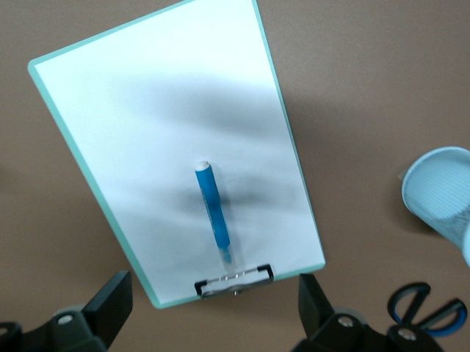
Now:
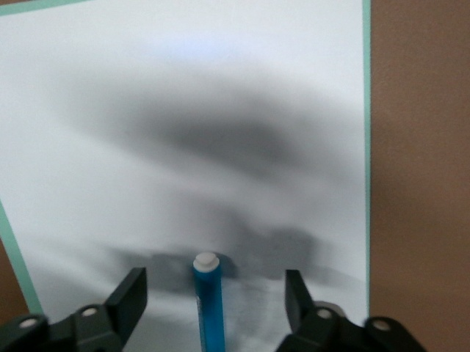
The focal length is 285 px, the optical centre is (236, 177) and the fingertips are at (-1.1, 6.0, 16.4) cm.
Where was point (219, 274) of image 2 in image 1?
[211, 171]
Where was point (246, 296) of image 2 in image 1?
[230, 186]
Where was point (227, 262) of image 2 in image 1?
[214, 165]
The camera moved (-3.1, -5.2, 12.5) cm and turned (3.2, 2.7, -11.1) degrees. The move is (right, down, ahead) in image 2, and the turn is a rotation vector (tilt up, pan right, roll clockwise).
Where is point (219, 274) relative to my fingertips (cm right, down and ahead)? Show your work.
Same point in image 1: (211, 171)
Lens distortion: small
Corrected for the turn = (211, 171) rotated by (-3.2, -2.7, 11.1) degrees = (198, 181)
Shift in y = 181 - 274 = -93 px
Pixels from centre = 181 - 177 = 4 px
Depth = (focal length * move down - pixels from centre * move ahead) / shift = (285 * (-5.2) - 4 * 12.5) / (-93) = (-1482 - 50) / (-93) = -1532 / (-93) = 16.5 cm
Right of the camera = (x - centre x) * depth / focal length = (219 - 236) * 16.5 / 285 = -1.0 cm
Down from the camera = (y - centre y) * depth / focal length = (274 - 177) * 16.5 / 285 = 5.6 cm
Offset = (right, down, depth) - fingertips = (-1.0, 5.6, 16.5) - (-1.1, 6.0, 16.4) = (0.1, -0.4, 0.1) cm
Between the fingers? yes
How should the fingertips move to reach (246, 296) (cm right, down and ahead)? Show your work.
Same point in image 1: (230, 186)
Lens distortion: small
Corrected for the turn = (230, 186) rotated by (-3.2, -2.7, 11.1) degrees = (213, 199)
Shift in y = 199 - 296 = -97 px
Pixels from centre = 199 - 177 = 22 px
Depth = (focal length * move down - pixels from centre * move ahead) / shift = (285 * (-5.2) - 22 * 12.5) / (-97) = (-1482 - 275) / (-97) = -1757 / (-97) = 18.1 cm
Right of the camera = (x - centre x) * depth / focal length = (246 - 236) * 18.1 / 285 = 0.6 cm
Down from the camera = (y - centre y) * depth / focal length = (296 - 177) * 18.1 / 285 = 7.6 cm
Offset = (right, down, depth) - fingertips = (0.6, 7.6, 18.1) - (-1.1, 6.0, 16.4) = (1.7, 1.6, 1.7) cm
Between the fingers? no
